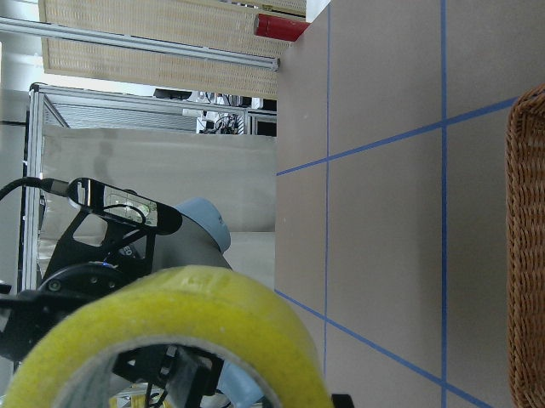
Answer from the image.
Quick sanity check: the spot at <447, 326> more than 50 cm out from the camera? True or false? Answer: True
